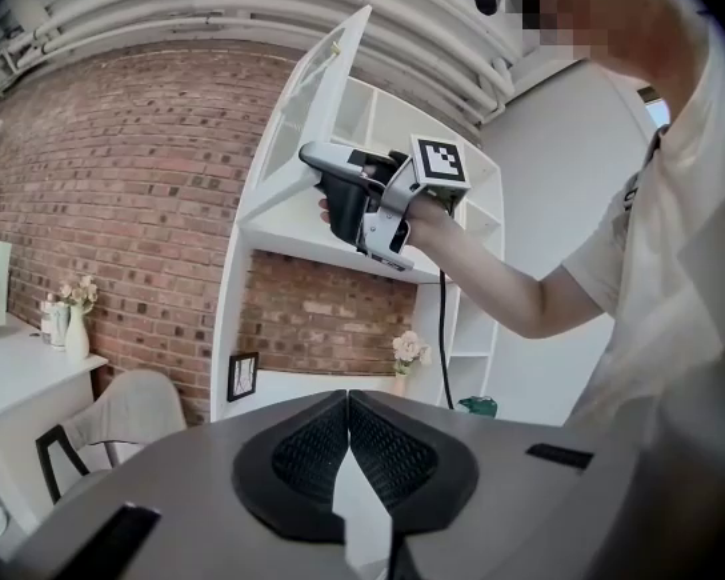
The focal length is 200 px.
**Question:** How much distance separates the camera from the spot at pixel x=167, y=298 (inches)?
**Answer:** About 21.9 inches

**Question:** I need the actual distance from the spot at pixel x=192, y=366 to the spot at pixel x=351, y=366, not the on-screen one. Report lengths in inches.
**Answer:** About 25.6 inches

**Question:** What is the distance between the camera and the spot at pixel x=428, y=307 (inches)?
**Answer:** About 31.2 inches

